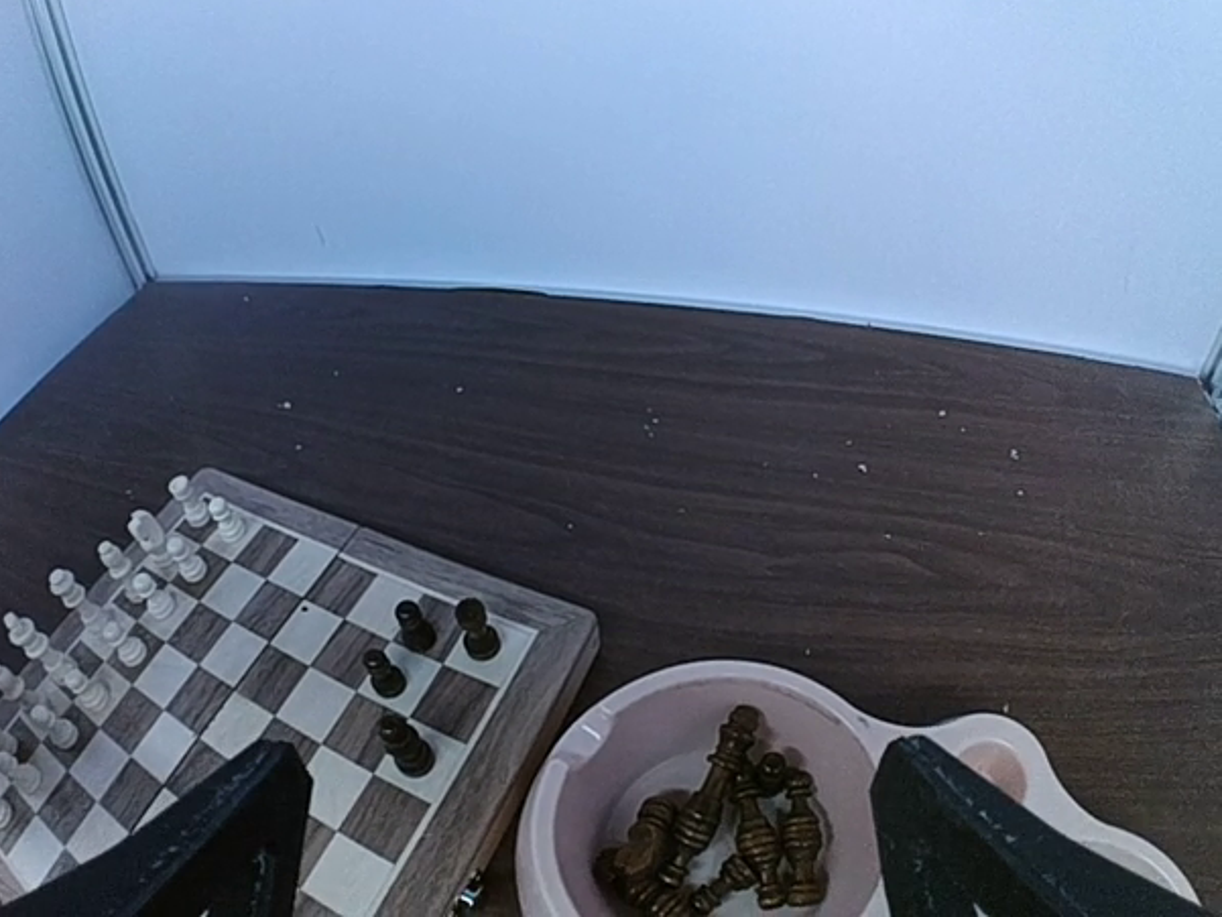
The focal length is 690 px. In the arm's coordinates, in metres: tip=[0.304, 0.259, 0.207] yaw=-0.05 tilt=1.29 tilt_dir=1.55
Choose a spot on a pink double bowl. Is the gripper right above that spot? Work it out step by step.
Pink double bowl: at (645, 743)
Where the gripper would land: below the picture
Error right in the picture ≈ 0.003 m
Error up in the picture ≈ 0.081 m
Picture right, in the arm's axes = (cos(yaw), sin(yaw)) = (cos(-0.05), sin(-0.05)) = (0.999, -0.050)
Picture up, in the arm's axes = (-sin(yaw), cos(yaw)) = (0.050, 0.999)
Move = error right × picture right + error up × picture up = 0.003 × (0.999, -0.050) + 0.081 × (0.050, 0.999) = (0.007, 0.081) m
Target = tip + move = (0.304, 0.259) + (0.007, 0.081) = (0.311, 0.340) m
Length of the move = √(0.007² + 0.081²) = 0.081 m
Lined up (within 0.02 m)? 0.081 ≥ 0.02, so no
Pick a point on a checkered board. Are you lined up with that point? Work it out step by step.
Checkered board: at (257, 653)
Where the gripper would land: below the picture
Error right in the picture ≈ -0.184 m
Error up in the picture ≈ 0.125 m
Picture right, in the arm's axes = (cos(yaw), sin(yaw)) = (cos(-0.05), sin(-0.05)) = (0.999, -0.050)
Picture up, in the arm's axes = (-sin(yaw), cos(yaw)) = (0.050, 0.999)
Move = error right × picture right + error up × picture up = -0.184 × (0.999, -0.050) + 0.125 × (0.050, 0.999) = (-0.178, 0.134) m
Target = tip + move = (0.304, 0.259) + (-0.178, 0.134) = (0.126, 0.393) m
Length of the move = √((-0.178)² + 0.134²) = 0.223 m
Lined up (within 0.02 m)? 0.223 ≥ 0.02, so no
